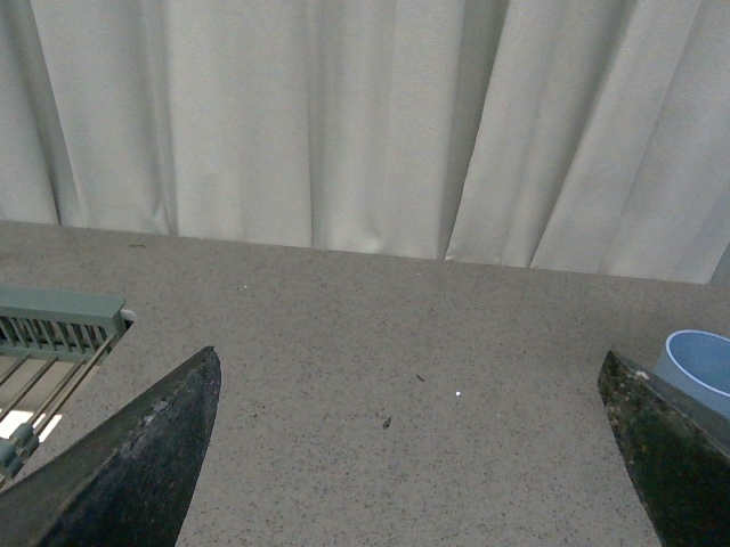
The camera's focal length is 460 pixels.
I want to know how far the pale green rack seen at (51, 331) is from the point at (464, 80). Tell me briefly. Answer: Roughly 573 mm.
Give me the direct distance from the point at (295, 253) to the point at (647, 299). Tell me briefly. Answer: Close to 498 mm.
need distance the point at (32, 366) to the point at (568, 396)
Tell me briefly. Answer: Looks like 584 mm.
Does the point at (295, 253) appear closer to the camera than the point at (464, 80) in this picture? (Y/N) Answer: N
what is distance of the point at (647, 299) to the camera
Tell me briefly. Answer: Its depth is about 624 mm.
